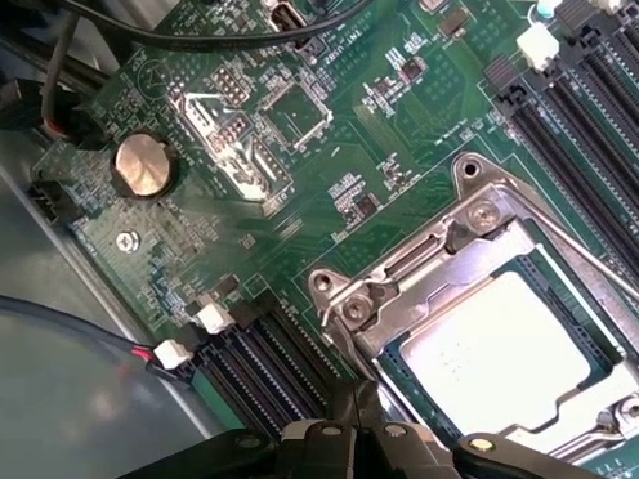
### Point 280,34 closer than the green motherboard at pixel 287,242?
Yes.

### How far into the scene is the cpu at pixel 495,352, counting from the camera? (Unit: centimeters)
14.5 centimeters.

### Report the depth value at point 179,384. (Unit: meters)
0.169 meters.

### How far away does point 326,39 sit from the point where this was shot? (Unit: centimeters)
15.1 centimeters.

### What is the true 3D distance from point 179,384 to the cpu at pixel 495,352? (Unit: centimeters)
10.2 centimeters.

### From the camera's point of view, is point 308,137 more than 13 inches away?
No.

